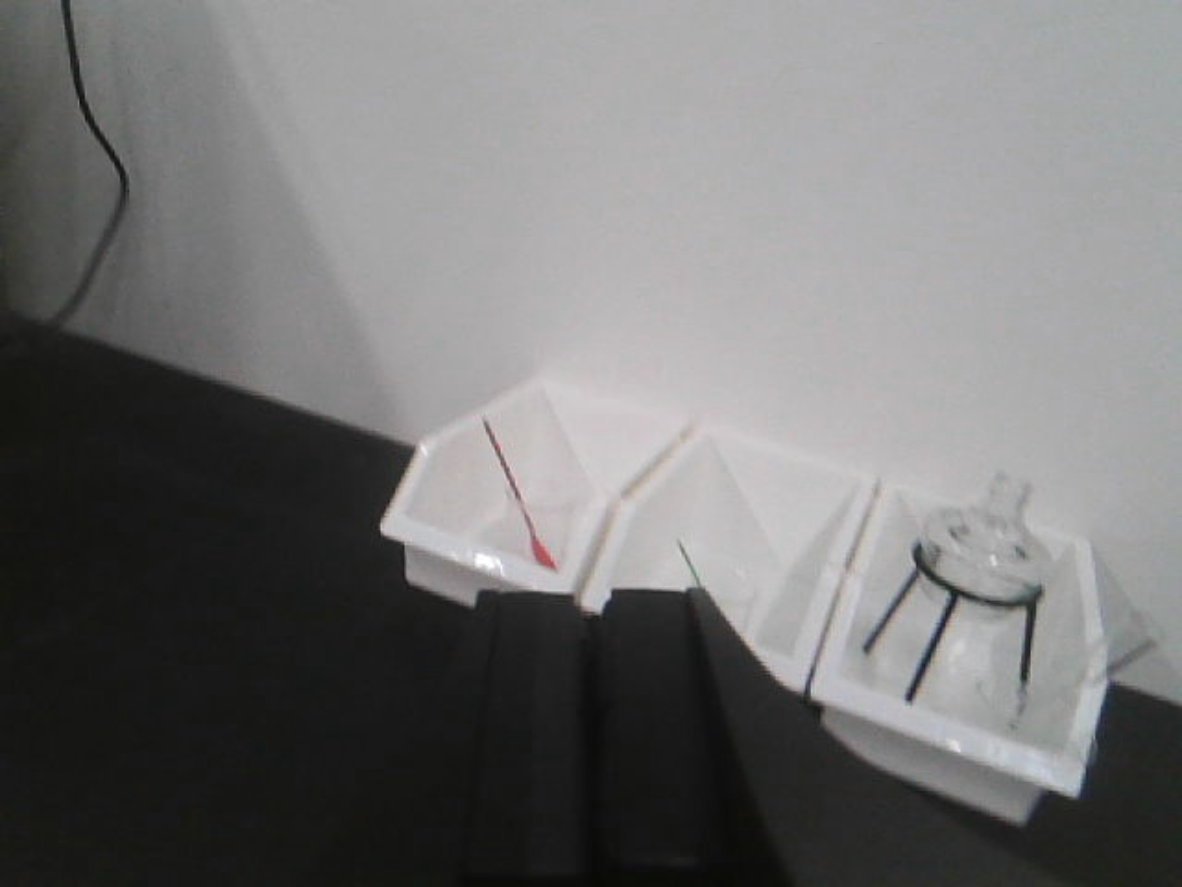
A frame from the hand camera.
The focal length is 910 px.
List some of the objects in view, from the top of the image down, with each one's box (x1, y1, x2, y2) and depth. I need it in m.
white plastic bin: [380, 381, 685, 606], 0.801 m
white plastic bin: [582, 429, 874, 691], 0.756 m
clear glass bottle: [922, 471, 1051, 606], 0.554 m
white plastic bin: [813, 486, 1106, 824], 0.520 m

